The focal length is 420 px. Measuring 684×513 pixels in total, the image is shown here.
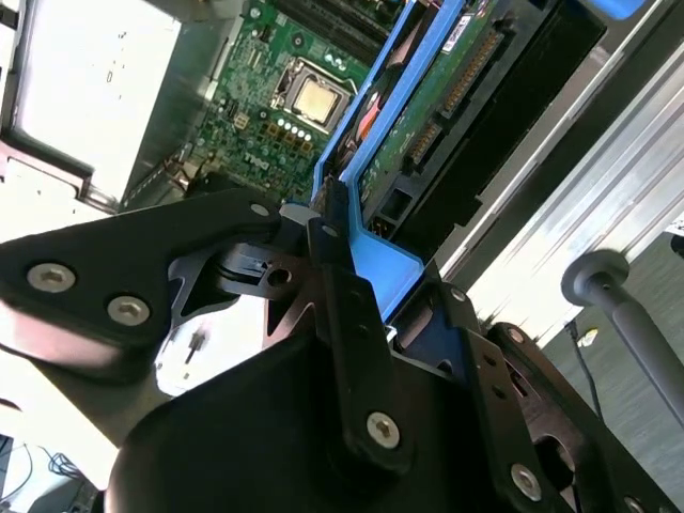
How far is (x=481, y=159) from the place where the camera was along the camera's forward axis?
12.7 cm

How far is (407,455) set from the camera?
2.49 inches

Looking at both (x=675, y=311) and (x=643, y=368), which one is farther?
(x=675, y=311)

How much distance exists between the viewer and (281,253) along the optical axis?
10.5cm

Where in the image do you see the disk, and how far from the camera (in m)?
(433, 90), 0.129 m

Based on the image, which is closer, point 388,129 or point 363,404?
point 363,404

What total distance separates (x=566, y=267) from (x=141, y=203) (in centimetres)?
48.0

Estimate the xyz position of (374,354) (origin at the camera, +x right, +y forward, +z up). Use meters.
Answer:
(0.006, 0.079, -0.019)

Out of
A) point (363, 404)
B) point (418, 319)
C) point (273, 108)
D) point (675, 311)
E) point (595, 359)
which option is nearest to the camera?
point (363, 404)

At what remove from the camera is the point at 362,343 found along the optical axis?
79 millimetres

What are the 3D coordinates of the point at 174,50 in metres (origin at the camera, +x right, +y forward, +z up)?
(-0.102, 0.258, 0.125)

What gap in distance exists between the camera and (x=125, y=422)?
0.06 meters

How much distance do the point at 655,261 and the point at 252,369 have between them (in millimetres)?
1802

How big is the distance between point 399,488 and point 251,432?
0.02 m

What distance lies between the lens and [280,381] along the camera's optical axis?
7.2 centimetres

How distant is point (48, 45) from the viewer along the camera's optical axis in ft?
0.82

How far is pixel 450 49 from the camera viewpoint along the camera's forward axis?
0.423 ft

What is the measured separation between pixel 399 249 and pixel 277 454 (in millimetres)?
80
